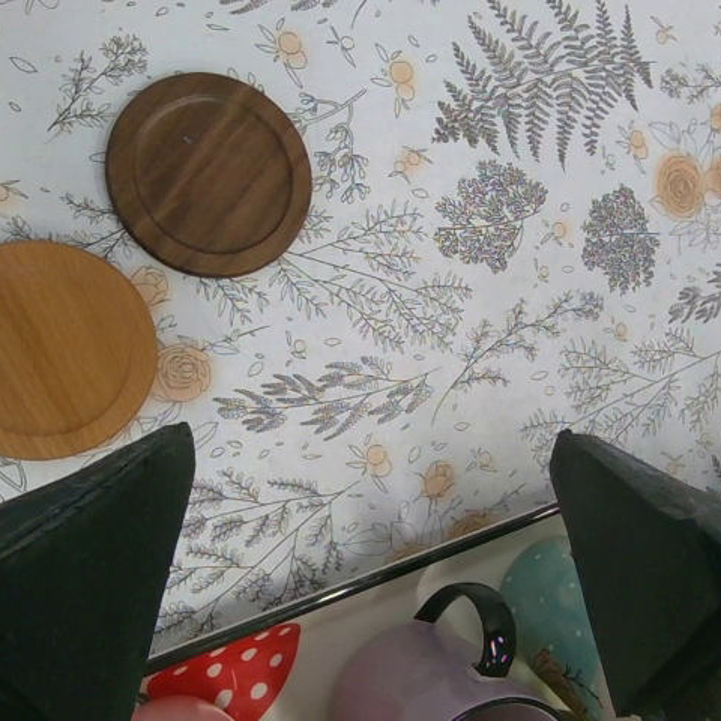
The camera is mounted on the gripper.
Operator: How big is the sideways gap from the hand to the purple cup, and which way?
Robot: 0.014 meters right
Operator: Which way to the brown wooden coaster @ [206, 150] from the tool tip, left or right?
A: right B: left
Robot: B
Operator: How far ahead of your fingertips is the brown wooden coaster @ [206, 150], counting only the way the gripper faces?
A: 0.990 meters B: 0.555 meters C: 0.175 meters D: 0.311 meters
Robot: C
